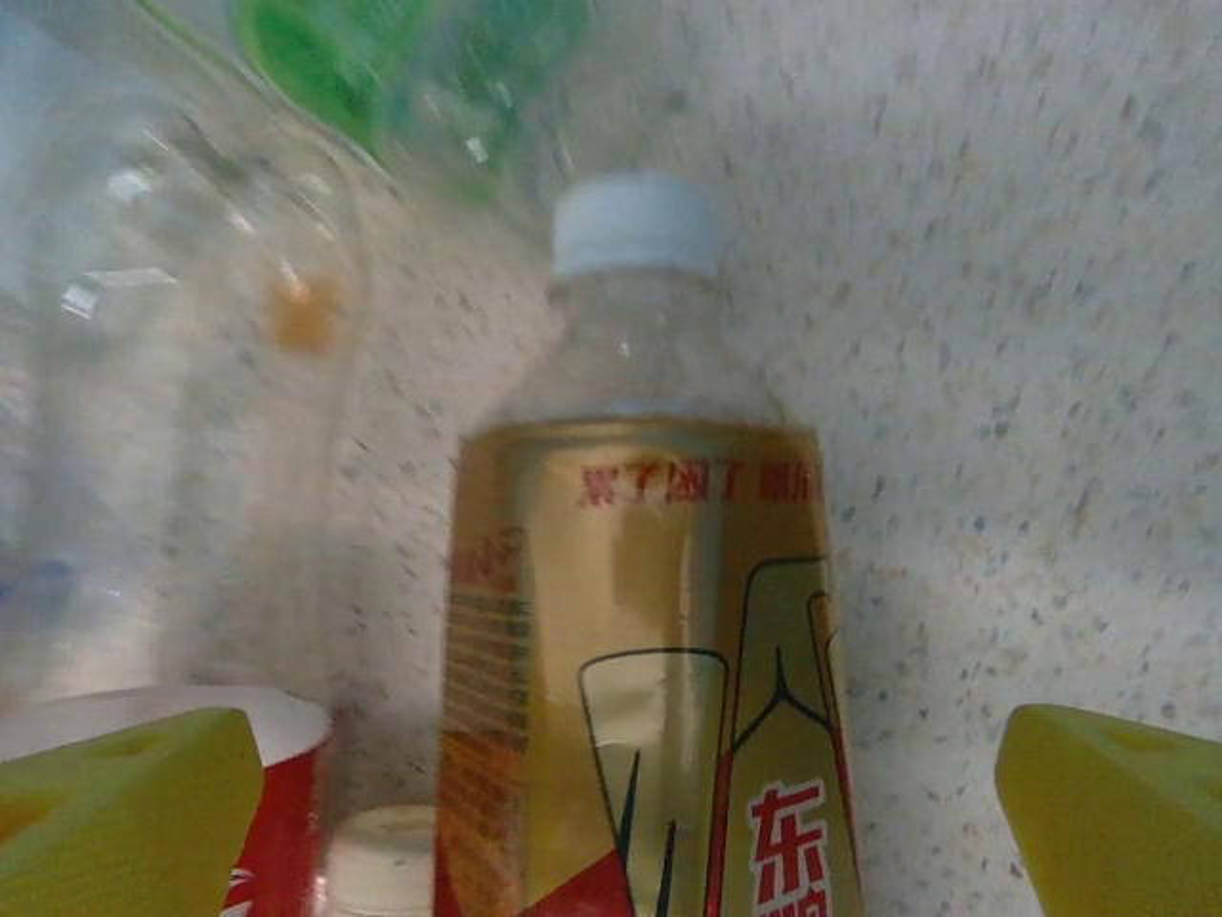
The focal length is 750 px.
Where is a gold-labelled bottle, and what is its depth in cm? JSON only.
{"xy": [650, 631], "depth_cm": 10.0}
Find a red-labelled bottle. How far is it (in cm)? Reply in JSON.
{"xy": [287, 822], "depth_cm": 14.3}
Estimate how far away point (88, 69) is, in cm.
19.5
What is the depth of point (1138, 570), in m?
0.151
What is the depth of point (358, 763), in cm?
17.6
